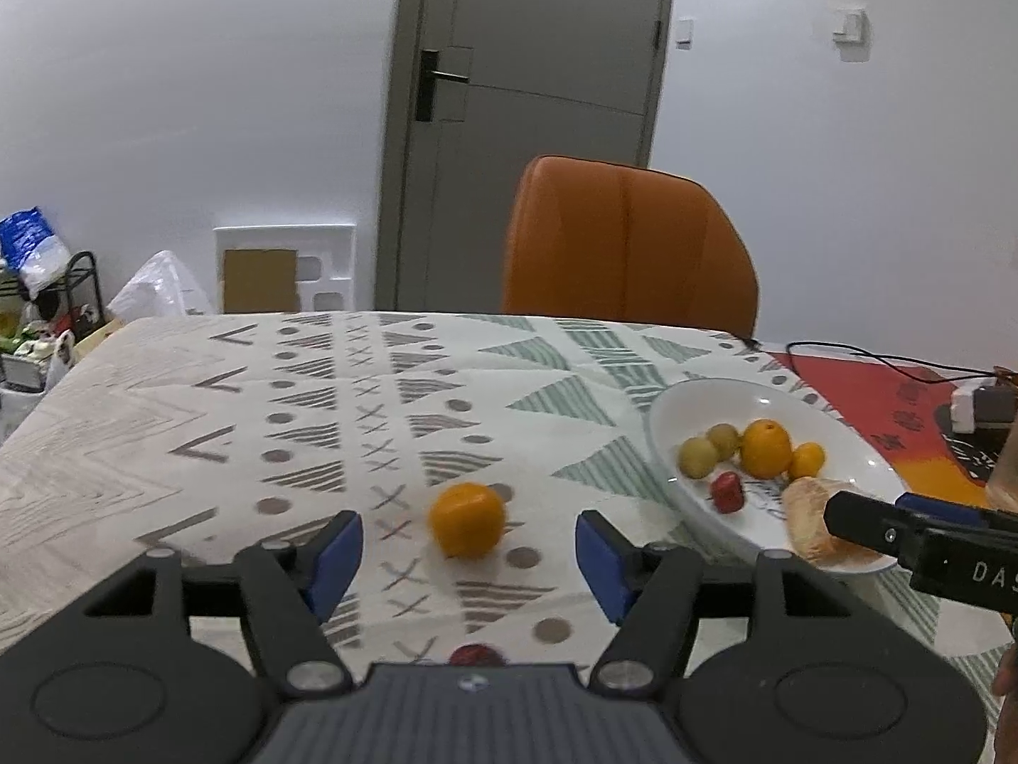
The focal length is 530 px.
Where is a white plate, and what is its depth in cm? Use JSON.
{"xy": [687, 410], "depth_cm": 35.6}
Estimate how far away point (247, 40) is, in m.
1.218
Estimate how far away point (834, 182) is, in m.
0.881
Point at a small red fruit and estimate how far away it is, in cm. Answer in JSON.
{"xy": [726, 493], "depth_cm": 28.8}
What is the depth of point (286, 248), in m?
1.545
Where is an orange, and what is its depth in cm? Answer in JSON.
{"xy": [466, 516], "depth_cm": 24.6}
